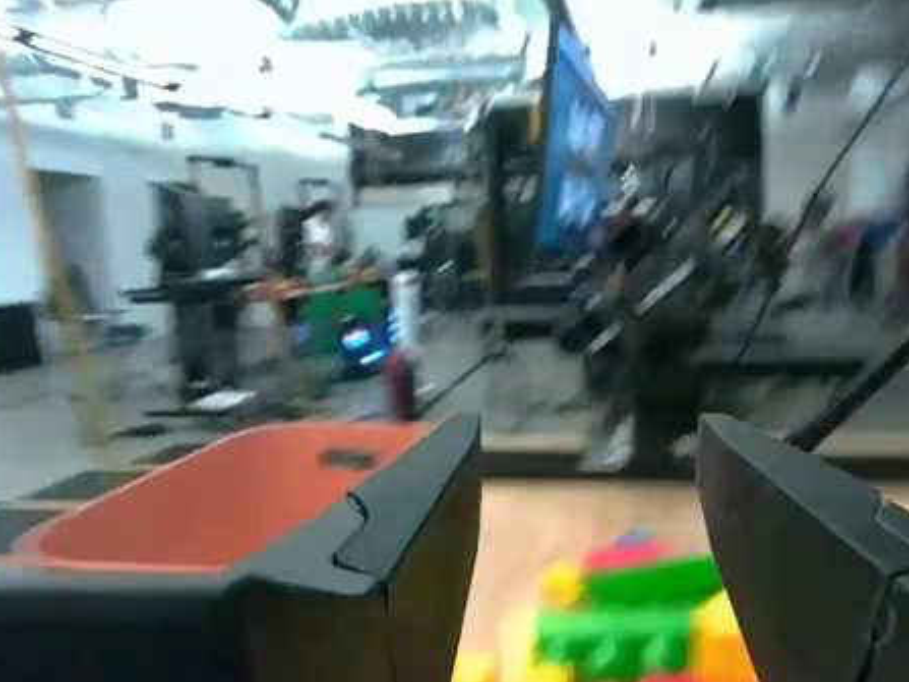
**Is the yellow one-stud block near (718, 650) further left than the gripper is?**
No.

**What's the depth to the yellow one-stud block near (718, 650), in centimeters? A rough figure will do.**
37 cm.

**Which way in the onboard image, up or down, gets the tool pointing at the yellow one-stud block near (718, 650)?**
Down.

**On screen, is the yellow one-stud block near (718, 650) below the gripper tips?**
Yes.

